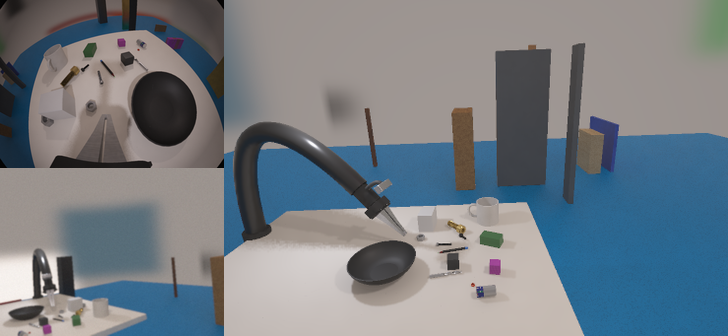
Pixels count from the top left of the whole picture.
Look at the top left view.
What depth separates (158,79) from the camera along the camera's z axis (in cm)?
21.5

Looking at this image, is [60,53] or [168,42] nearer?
[60,53]

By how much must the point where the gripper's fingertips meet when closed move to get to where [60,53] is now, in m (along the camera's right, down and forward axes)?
(-0.190, -0.181, 0.109)

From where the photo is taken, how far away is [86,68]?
0.963 ft

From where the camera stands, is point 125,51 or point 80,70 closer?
point 80,70

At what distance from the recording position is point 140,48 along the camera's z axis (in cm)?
35.3

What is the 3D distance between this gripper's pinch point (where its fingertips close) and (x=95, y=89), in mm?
102

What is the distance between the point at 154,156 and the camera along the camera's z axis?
0.418ft

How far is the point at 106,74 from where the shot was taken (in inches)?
10.71

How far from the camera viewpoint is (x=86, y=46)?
0.32 metres

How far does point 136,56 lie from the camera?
0.32 meters

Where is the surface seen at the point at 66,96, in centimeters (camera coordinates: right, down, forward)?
(-10.8, 3.0, 17.7)

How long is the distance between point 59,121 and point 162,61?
43.0 centimetres

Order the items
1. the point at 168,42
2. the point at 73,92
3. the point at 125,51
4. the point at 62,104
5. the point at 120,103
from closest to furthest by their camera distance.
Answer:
the point at 62,104
the point at 120,103
the point at 73,92
the point at 125,51
the point at 168,42

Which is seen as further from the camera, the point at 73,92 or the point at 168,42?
the point at 168,42

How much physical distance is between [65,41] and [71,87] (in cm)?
245.4

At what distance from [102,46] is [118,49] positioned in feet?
0.28

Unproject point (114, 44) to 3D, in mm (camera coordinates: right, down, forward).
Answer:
(12, -197, 380)

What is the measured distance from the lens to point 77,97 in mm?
230

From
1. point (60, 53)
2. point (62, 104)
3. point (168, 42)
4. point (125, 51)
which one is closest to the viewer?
point (62, 104)

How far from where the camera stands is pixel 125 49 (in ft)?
1.14

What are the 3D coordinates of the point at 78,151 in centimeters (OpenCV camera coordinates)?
(-8.3, 16.4, 14.6)

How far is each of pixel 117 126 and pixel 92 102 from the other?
8.8 cm

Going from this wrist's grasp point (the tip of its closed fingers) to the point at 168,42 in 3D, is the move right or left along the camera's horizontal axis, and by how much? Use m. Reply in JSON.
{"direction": "right", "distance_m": 1.141}

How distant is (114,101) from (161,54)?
30.6 centimetres

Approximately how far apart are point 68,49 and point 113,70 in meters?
0.31
